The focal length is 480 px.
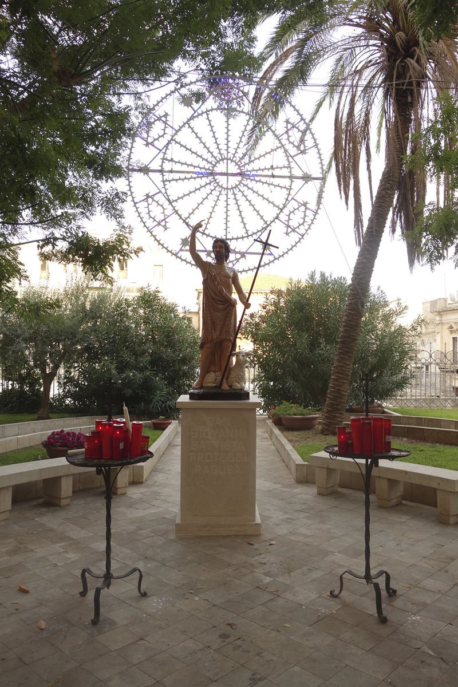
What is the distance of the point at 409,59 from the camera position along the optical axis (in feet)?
30.1

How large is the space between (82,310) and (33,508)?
8763 millimetres

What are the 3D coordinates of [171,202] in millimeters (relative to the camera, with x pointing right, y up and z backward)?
(-598, 1466, -4957)

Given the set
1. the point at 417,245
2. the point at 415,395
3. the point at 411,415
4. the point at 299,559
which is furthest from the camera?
the point at 415,395

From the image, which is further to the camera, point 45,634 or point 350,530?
point 350,530

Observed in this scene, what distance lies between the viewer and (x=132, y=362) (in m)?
13.1

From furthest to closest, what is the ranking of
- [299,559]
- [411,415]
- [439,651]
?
[411,415], [299,559], [439,651]

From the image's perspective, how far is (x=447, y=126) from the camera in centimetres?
672

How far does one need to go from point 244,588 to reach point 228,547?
92 centimetres

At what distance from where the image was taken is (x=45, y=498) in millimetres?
6254

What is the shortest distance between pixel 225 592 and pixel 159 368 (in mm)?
10337

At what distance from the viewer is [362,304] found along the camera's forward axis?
9.88 meters

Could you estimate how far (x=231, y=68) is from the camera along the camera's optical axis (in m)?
6.32

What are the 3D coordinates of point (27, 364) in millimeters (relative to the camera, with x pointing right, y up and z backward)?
(-5623, -598, -13297)

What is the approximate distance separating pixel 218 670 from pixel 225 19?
6.65 metres

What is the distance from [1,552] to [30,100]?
4418 mm

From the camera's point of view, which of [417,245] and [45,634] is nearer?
[45,634]

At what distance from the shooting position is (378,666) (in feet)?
9.55

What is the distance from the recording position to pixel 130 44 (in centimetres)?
525

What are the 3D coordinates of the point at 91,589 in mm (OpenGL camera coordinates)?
(-1131, -2029, -3938)

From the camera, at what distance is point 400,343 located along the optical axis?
13156mm

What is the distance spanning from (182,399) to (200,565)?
1.73m
